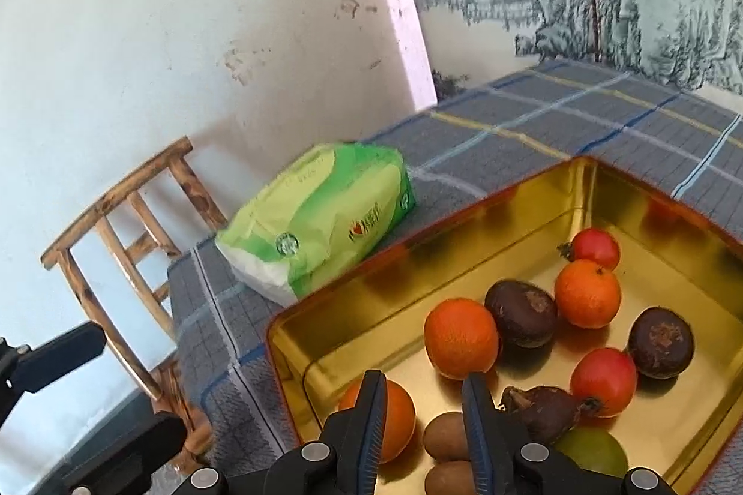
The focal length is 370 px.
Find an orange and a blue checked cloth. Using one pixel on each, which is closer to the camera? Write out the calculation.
Orange: at (461, 340), depth ≈ 16.8 cm
Blue checked cloth: at (562, 110), depth ≈ 40.1 cm
Comparison: 16.8 < 40.1
Closer to the camera: orange
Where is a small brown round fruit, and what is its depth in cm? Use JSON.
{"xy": [661, 338], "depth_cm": 15.5}
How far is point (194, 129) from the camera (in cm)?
68.9
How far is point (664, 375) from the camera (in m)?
0.15
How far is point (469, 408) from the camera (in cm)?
10.5
